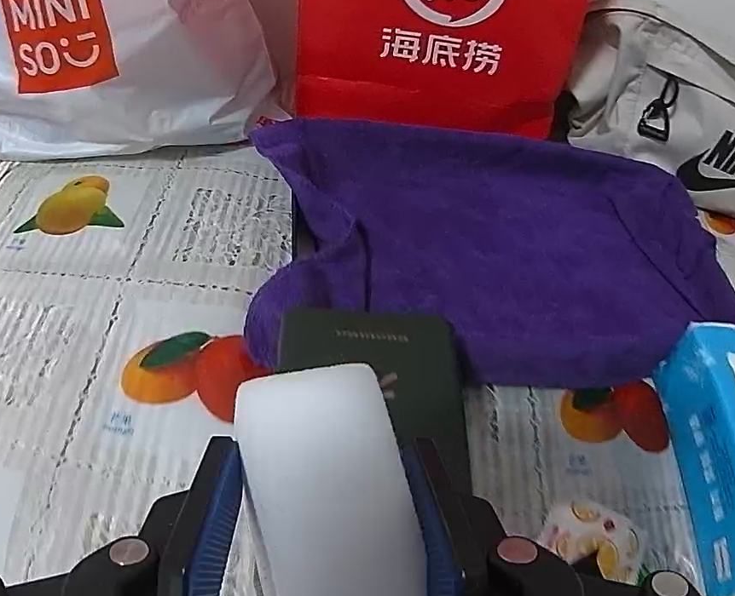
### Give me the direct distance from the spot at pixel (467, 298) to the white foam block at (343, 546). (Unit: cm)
approx. 24.4 cm

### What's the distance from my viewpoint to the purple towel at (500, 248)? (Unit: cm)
approx. 36.4 cm

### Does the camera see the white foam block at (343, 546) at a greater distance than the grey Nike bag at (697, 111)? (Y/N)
N

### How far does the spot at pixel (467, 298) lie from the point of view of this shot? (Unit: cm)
approx. 32.3 cm

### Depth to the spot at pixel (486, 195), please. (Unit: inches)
approx. 15.9 in

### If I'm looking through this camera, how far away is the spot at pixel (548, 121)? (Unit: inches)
approx. 16.9 in

